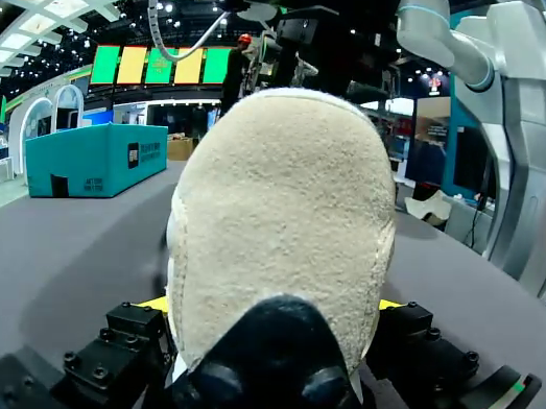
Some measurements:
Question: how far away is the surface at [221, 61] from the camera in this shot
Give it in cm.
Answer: 388.9 centimeters

